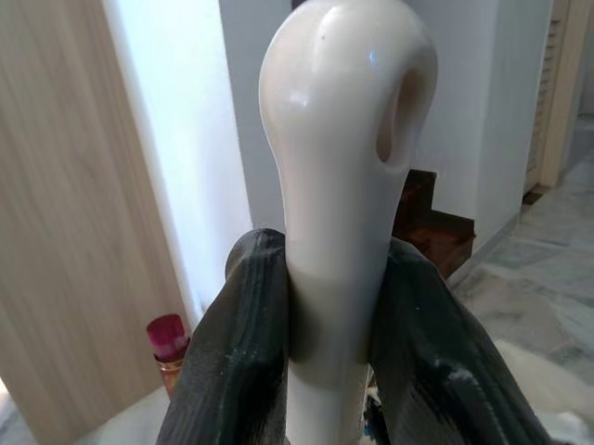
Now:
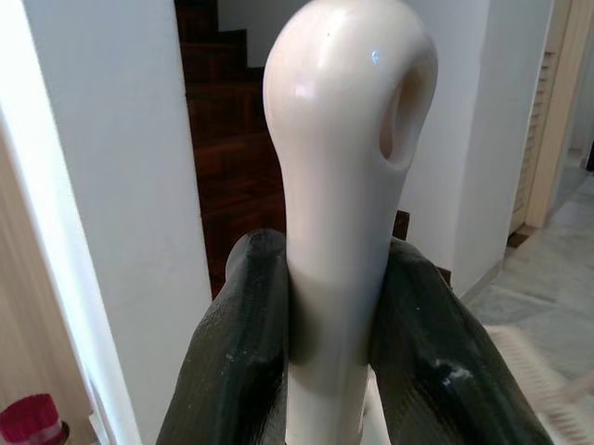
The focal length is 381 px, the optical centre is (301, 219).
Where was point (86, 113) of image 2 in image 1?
[249, 92]
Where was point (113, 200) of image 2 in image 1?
[259, 149]
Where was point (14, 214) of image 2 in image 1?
[143, 181]
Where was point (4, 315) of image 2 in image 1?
[136, 260]
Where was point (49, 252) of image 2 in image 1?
[175, 206]
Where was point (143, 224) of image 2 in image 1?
[274, 166]
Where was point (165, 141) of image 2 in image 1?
hidden
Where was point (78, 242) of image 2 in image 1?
[234, 179]
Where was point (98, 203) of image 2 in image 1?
[252, 150]
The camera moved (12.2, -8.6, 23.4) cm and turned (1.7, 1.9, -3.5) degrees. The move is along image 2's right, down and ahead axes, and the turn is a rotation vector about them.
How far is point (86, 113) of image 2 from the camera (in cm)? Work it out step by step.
Same point in image 1: (249, 92)
Lens distortion: small
Corrected for the turn = (249, 92) rotated by (-1.7, -1.9, 3.5) degrees = (244, 101)
Parallax in x = 244 − 86 = 158 px
Pixels from centre = 244 − 301 = -57 px
Depth = (focal length × move right − pixels from centre × move ahead) ÷ parallax = (381 × 12.2 − (-57) × 23.4) ÷ 158 = (4648.2 − (-1333.8)) ÷ 158 = 5982 ÷ 158 = 37.9 cm
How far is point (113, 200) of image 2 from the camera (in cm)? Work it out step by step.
Same point in image 1: (259, 149)
Lens distortion: small
Corrected for the turn = (259, 149) rotated by (-1.7, -1.9, 3.5) degrees = (250, 158)
Parallax in x = 250 − 113 = 137 px
Pixels from centre = 250 − 301 = -51 px
Depth = (focal length × move right − pixels from centre × move ahead) ÷ parallax = (381 × 12.2 − (-51) × 23.4) ÷ 137 = (4648.2 − (-1193.4)) ÷ 137 = 5841.6 ÷ 137 = 42.6 cm
